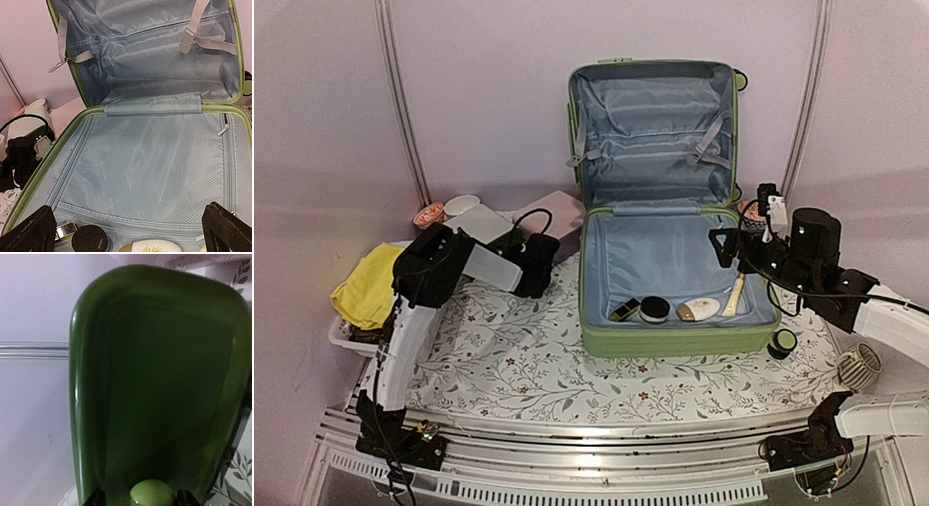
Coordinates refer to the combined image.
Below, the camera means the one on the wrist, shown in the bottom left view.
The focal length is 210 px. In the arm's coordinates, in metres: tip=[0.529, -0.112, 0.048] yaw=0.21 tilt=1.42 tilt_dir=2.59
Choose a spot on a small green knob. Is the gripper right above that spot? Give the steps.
Small green knob: at (152, 500)
Spot straight below the gripper: (140, 499)
Offset right in the picture ≈ 0.015 m
Offset up in the picture ≈ 0.003 m
Picture right, in the arm's axes = (cos(yaw), sin(yaw)) = (cos(0.21), sin(0.21)) = (0.978, 0.208)
Picture up, in the arm's axes = (-sin(yaw), cos(yaw)) = (-0.208, 0.978)
Move = offset right * picture right + offset up * picture up = 0.015 * (0.978, 0.208) + 0.003 * (-0.208, 0.978) = (0.014, 0.006) m
New position = tip + move = (0.529, -0.112) + (0.014, 0.006) = (0.543, -0.106) m
Length of the move = sqrt(0.014^2 + 0.006^2) = 0.015 m
Lined up (within 0.02 m)? 0.015 < 0.02, so yes
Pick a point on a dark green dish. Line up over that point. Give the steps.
Dark green dish: at (154, 373)
Spot straight below the gripper: (140, 499)
Offset right in the picture ≈ 0.038 m
Offset up in the picture ≈ 0.051 m
Picture right, in the arm's axes = (cos(yaw), sin(yaw)) = (cos(0.21), sin(0.21)) = (0.978, 0.208)
Picture up, in the arm's axes = (-sin(yaw), cos(yaw)) = (-0.208, 0.978)
Move = offset right * picture right + offset up * picture up = 0.038 * (0.978, 0.208) + 0.051 * (-0.208, 0.978) = (0.027, 0.058) m
New position = tip + move = (0.529, -0.112) + (0.027, 0.058) = (0.556, -0.054) m
Length of the move = sqrt(0.027^2 + 0.058^2) = 0.064 m
Lined up before the move (within 0.02 m)? 0.064 >= 0.02, so no
